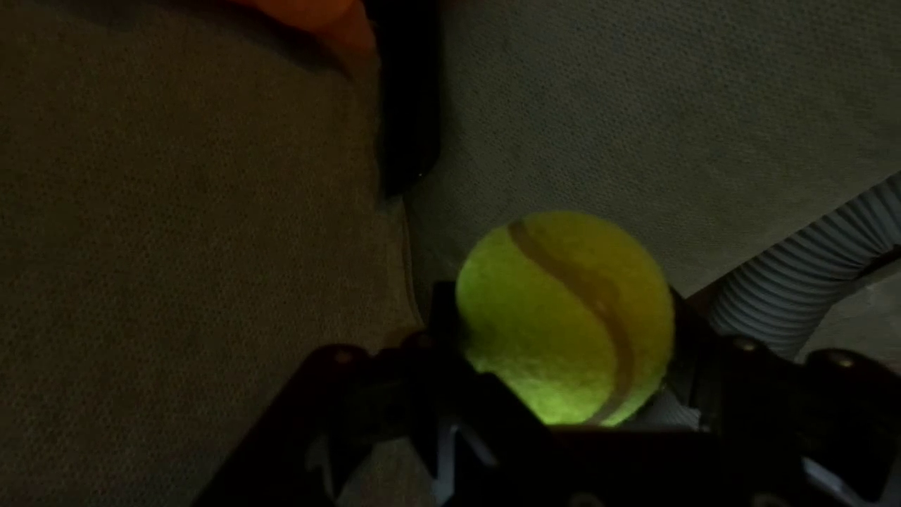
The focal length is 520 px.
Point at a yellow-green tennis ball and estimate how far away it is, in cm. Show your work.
Pixel: (564, 301)
Endpoints: (478, 243), (658, 384)
Size in pixels = sqrt((658 - 478)^2 + (384 - 243)^2) = 229 px
Actual size: about 6.1 cm
Distance from the camera = focal length * actual size / size in pixels = 520 * 6.1 / 229 = 13.9 cm
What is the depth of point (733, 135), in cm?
26.4
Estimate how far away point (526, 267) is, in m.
0.135
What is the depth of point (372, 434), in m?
0.117
